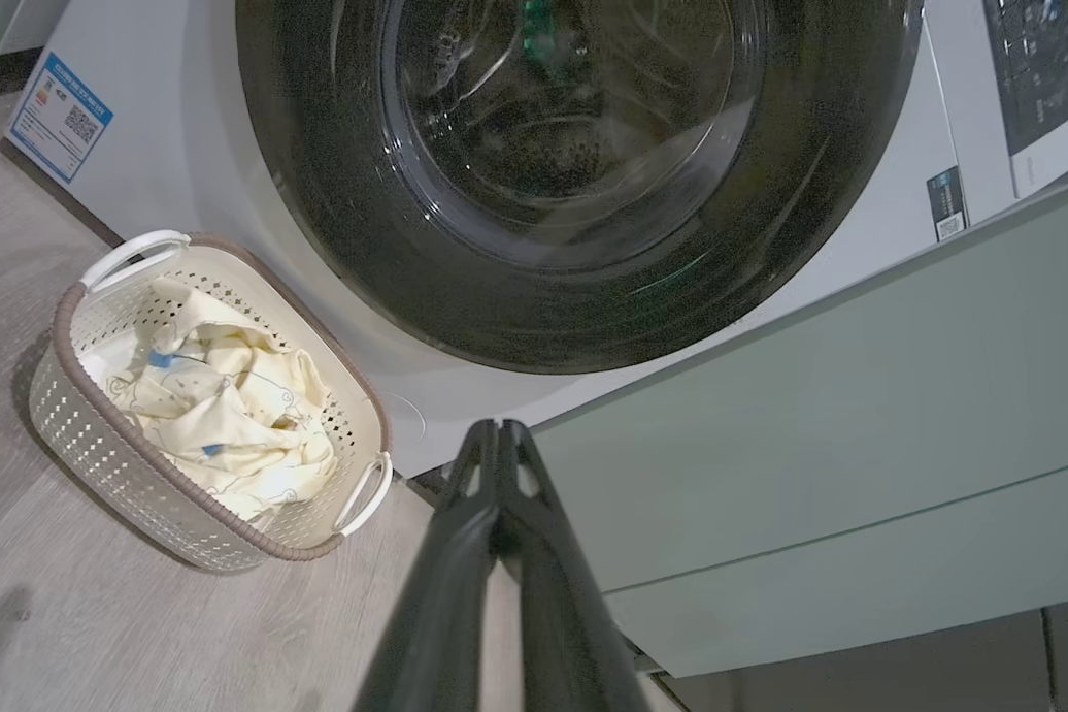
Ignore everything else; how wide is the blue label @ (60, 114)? 0.076 m.
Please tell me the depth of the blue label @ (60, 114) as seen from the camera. 0.444 m.
